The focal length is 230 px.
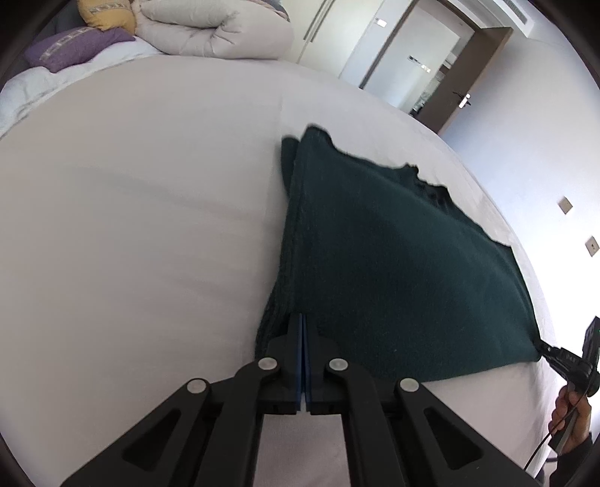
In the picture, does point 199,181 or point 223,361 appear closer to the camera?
point 223,361

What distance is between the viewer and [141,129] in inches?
7.82

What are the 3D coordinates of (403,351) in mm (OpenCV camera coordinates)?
(73, 65, 141)

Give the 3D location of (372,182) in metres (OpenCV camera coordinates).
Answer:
(0.079, -0.083, 0.232)

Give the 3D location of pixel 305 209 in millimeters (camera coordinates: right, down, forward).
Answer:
(4, -37, 172)

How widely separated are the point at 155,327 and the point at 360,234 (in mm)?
160

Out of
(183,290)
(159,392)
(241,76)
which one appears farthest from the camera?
(241,76)

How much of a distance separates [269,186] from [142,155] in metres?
0.14

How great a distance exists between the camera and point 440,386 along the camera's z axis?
0.14 meters

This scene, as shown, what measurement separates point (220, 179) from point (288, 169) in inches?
2.60

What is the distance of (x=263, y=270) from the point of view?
149 mm

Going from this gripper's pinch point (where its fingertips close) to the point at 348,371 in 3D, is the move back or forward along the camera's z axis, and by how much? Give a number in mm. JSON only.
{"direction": "back", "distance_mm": 59}

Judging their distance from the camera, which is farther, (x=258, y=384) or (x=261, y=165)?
(x=261, y=165)

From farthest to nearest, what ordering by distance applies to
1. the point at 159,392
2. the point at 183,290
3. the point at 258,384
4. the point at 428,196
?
the point at 428,196 > the point at 183,290 > the point at 159,392 > the point at 258,384

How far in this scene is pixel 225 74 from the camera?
1.457 feet

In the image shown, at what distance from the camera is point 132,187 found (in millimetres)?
146

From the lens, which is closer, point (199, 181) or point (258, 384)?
point (258, 384)

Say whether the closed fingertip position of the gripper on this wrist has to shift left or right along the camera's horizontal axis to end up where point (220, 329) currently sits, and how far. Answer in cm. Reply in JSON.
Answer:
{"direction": "left", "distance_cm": 4.3}

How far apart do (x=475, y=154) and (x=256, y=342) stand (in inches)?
83.28

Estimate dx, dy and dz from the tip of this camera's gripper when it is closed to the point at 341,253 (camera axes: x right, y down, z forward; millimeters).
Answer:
(30, -39, 34)

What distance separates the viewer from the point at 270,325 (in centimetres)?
12.0

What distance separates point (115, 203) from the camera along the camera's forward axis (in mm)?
132

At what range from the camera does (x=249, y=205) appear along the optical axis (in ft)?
0.58

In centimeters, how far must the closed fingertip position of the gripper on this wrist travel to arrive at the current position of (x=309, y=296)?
1.6

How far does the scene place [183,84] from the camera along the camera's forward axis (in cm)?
33.9

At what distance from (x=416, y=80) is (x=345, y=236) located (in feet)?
12.69

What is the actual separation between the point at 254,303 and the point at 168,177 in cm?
13.3
